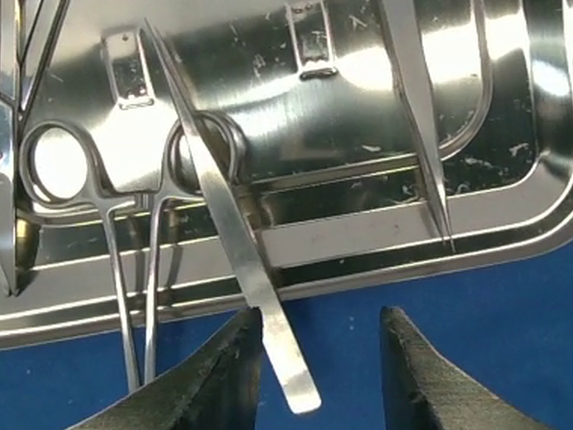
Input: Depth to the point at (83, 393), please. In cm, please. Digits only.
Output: 21.2
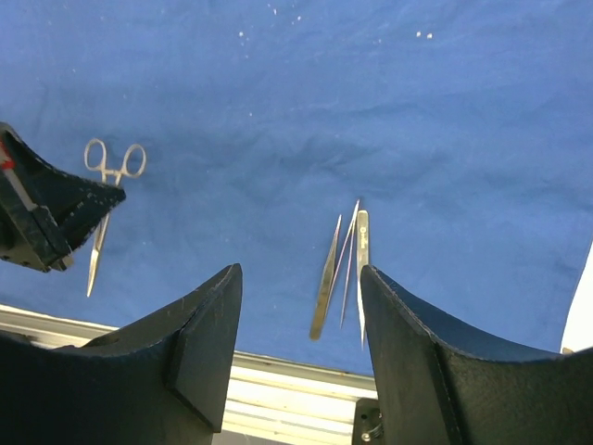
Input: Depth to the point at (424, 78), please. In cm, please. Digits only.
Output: 28.1
